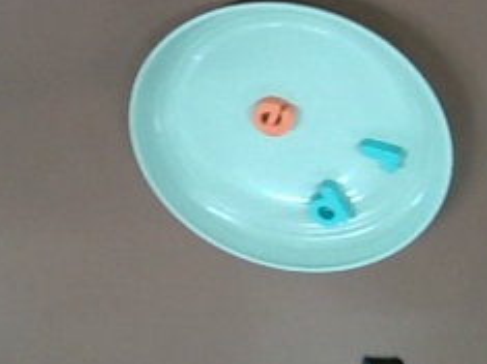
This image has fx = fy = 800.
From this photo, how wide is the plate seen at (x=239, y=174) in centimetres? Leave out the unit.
19.6
